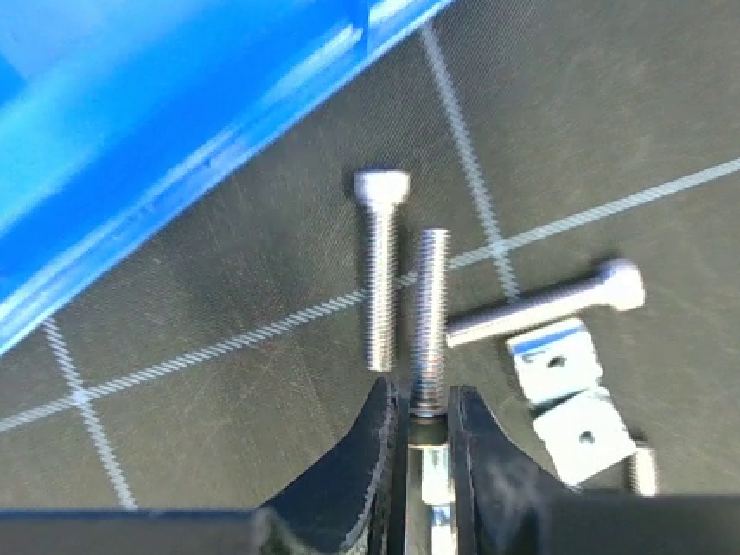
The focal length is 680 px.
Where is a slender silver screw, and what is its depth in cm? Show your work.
Pixel: (429, 343)
Endpoints: (427, 417), (431, 229)
Span in pixels = √((431 - 427)² + (417 - 229)²) = 188 px
Physical span ≈ 4.5 cm
Depth = focal length × physical span / span in pixels = 680 × 4.5 / 188 = 16.3 cm
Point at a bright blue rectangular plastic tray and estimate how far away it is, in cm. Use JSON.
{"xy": [99, 54], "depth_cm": 7.4}
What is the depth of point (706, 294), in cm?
17.5
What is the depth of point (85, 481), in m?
0.169
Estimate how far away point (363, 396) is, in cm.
17.1
